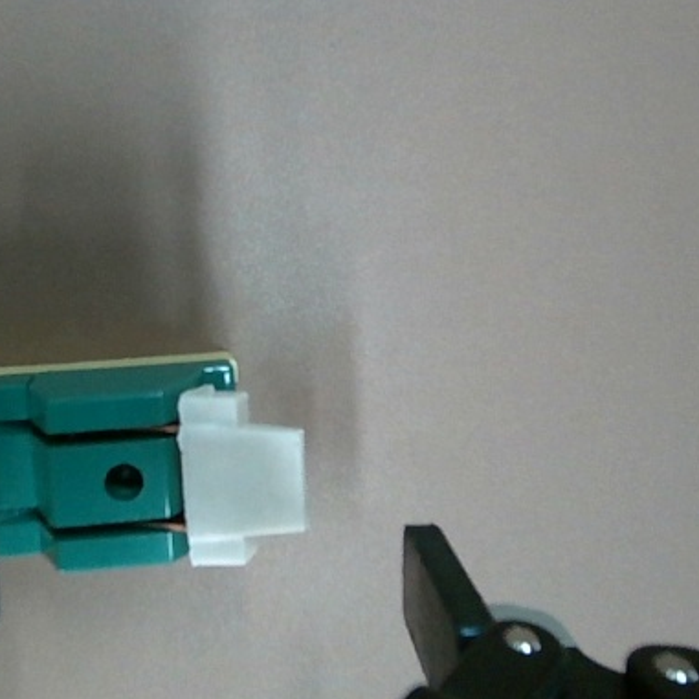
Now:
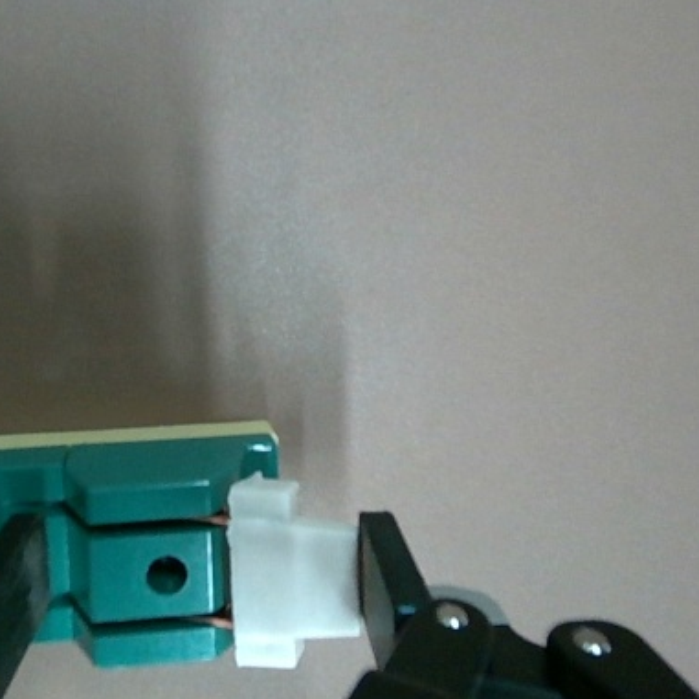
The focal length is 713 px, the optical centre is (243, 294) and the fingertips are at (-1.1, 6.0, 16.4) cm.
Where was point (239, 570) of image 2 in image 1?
[190, 473]
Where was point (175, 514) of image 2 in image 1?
[130, 424]
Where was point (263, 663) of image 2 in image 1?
[216, 561]
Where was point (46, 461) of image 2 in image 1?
[11, 383]
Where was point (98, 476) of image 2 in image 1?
[58, 390]
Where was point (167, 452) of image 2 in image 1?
[129, 374]
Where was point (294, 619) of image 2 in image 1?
[243, 518]
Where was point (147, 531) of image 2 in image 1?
[104, 440]
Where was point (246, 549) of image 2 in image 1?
[196, 453]
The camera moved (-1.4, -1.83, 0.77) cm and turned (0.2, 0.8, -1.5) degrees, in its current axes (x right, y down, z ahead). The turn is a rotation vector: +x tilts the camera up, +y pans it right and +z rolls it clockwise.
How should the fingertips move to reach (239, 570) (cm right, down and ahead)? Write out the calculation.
In image 1: (190, 473)
Lens distortion: small
Corrected for the turn = (190, 473) rotated by (-0.2, -0.8, 1.5) degrees = (175, 474)
Shift in y = 474 - 570 = -96 px
Pixels from centre = 474 - 294 = 180 px
Depth = (focal length · move down - pixels from centre · move ahead) / shift = (713 · (-1.83) - 180 · 0.77) / (-96) = (-1304.79 - 138.6) / (-96) = -1443.39 / (-96) = 15.0 cm
Right of the camera = (x - centre x) · depth / focal length = (239 - 243) · 15.0 / 713 = -0.1 cm
Down from the camera = (y - centre y) · depth / focal length = (570 - 294) · 15.0 / 713 = 5.8 cm
Offset = (right, down, depth) - fingertips = (-0.1, 5.8, 15.0) - (-1.1, 6.0, 16.4) = (1.0, -0.2, -1.4) cm
Between the fingers? yes
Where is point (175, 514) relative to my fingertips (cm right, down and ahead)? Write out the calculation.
In image 1: (130, 424)
Lens distortion: small
Corrected for the turn = (130, 424) rotated by (-0.2, -0.8, 1.5) degrees = (116, 424)
Shift in y = 424 - 514 = -90 px
Pixels from centre = 424 - 294 = 130 px
Depth = (focal length · move down - pixels from centre · move ahead) / shift = (713 · (-1.83) - 130 · 0.77) / (-90) = (-1304.79 - 100.1) / (-90) = -1404.89 / (-90) = 15.6 cm
Right of the camera = (x - centre x) · depth / focal length = (175 - 243) · 15.6 / 713 = -1.5 cm
Down from the camera = (y - centre y) · depth / focal length = (514 - 294) · 15.6 / 713 = 4.8 cm
Offset = (right, down, depth) - fingertips = (-1.5, 4.8, 15.6) - (-1.1, 6.0, 16.4) = (-0.4, -1.2, -0.8) cm
Between the fingers? maybe
